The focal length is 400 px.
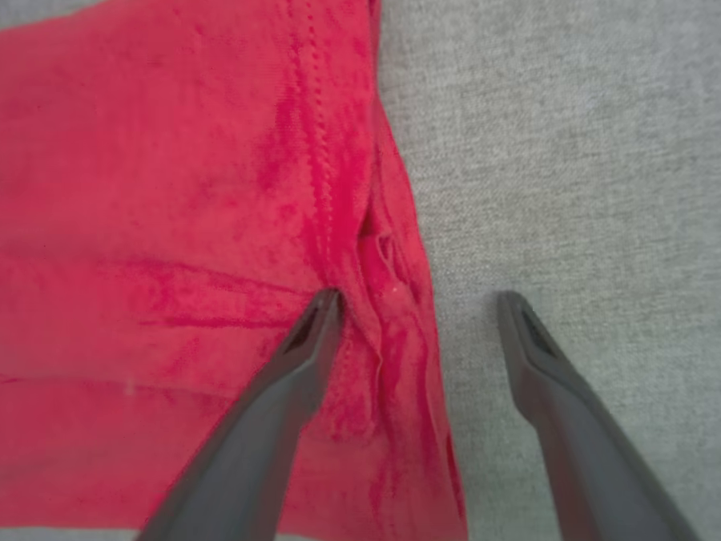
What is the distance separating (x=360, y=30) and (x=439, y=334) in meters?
0.074

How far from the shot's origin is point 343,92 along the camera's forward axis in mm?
89

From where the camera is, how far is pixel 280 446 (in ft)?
0.233

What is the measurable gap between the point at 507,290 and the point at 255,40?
0.275 feet

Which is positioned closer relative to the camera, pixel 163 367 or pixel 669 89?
pixel 669 89

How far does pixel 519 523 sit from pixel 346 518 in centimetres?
4.7

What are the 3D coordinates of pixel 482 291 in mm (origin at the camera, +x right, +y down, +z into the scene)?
(30, 5, 94)

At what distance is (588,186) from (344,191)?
0.057 metres

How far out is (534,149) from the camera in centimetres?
8.7

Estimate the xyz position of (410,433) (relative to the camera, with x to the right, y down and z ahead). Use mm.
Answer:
(13, 42, 101)

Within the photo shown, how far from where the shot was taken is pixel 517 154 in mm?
88

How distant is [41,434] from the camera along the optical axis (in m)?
0.127

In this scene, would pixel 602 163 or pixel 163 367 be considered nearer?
pixel 602 163

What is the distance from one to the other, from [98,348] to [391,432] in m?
0.084

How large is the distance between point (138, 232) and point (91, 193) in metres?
0.018

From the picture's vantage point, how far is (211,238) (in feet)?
0.334

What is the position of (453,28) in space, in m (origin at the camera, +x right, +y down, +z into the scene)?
(0.022, -0.057, 0.088)

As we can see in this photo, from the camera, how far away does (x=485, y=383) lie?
0.097 meters

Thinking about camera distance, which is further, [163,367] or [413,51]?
[163,367]

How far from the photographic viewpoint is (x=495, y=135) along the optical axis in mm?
89

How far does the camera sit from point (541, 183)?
0.287 feet
